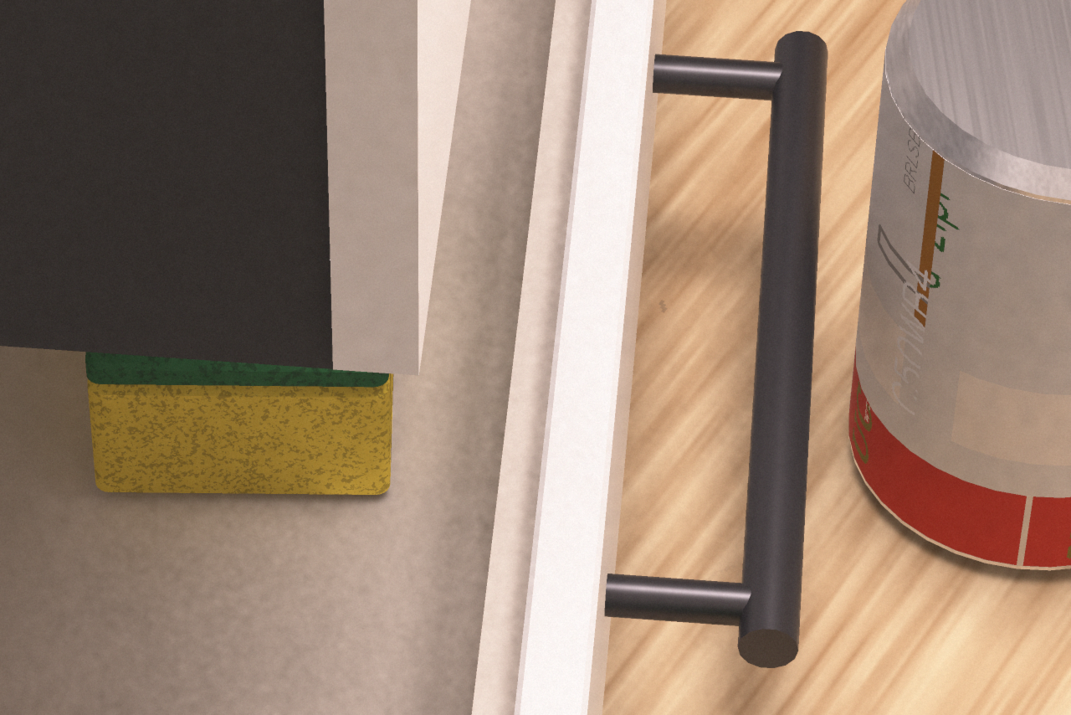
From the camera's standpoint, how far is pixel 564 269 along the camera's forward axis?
77.8 cm

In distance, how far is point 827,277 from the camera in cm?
91.9

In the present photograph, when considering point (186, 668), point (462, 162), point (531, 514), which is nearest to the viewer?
point (531, 514)

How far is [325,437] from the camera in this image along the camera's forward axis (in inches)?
32.96

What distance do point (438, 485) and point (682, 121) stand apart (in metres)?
0.136

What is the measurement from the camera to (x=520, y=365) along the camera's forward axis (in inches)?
30.79

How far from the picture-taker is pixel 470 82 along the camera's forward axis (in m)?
0.938

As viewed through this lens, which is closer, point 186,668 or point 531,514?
point 531,514

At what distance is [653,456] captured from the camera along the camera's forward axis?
2.892 feet

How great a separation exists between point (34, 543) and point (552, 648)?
0.163m

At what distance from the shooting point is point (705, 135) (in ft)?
3.116

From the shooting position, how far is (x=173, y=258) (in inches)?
22.99

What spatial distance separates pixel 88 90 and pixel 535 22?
0.395 meters

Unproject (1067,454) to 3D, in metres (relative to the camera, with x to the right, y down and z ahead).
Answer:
(0.103, 0.019, 0.831)

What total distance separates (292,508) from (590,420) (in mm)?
115

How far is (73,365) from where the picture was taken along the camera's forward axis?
0.876 m

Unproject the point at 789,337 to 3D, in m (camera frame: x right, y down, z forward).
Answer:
(0.049, -0.004, 0.818)

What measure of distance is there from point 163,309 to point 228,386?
23.8cm

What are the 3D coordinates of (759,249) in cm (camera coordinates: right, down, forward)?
(4.8, -2.3, 92.5)

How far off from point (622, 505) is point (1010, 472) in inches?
3.28

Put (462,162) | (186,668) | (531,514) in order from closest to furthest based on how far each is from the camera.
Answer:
(531,514) < (186,668) < (462,162)

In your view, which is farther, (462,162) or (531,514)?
(462,162)

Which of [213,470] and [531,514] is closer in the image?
[531,514]
